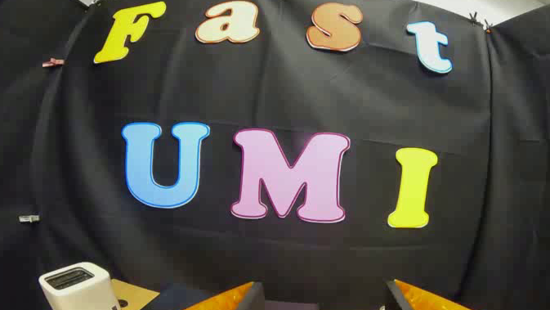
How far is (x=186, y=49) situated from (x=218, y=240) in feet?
2.558

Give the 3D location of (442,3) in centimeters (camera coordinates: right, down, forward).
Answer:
(75.2, -88.8, 91.5)

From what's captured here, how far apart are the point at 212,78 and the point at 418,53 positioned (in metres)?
0.775

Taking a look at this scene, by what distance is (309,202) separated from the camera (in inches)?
32.38

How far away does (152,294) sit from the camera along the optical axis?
78.0 cm

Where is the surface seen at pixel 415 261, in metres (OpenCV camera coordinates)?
(0.489, 0.434, 0.787)

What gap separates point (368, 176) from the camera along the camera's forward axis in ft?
2.699

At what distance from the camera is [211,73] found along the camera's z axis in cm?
87.8

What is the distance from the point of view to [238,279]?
31.94 inches

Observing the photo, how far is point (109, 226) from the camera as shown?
0.850 metres

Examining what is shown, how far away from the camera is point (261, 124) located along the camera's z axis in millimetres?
854

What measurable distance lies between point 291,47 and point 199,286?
100.9 centimetres

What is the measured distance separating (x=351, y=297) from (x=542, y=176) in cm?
88.9

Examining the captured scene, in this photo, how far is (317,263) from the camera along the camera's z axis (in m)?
0.802
